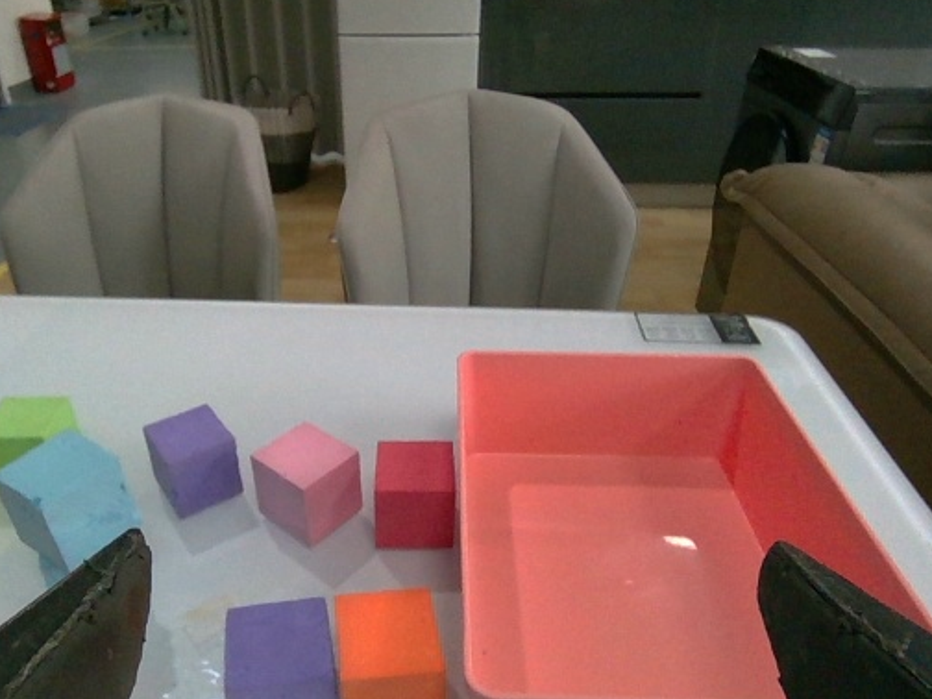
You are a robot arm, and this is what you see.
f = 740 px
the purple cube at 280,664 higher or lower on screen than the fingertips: lower
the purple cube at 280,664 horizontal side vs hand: left
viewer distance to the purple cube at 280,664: 16.2 inches
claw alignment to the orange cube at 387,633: left: 0.5 inches; down: 10.5 inches
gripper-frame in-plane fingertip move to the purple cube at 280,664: left: 2.9 inches; down: 10.5 inches
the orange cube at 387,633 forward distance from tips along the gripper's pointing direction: 9.0 inches
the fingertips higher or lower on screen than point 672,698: higher
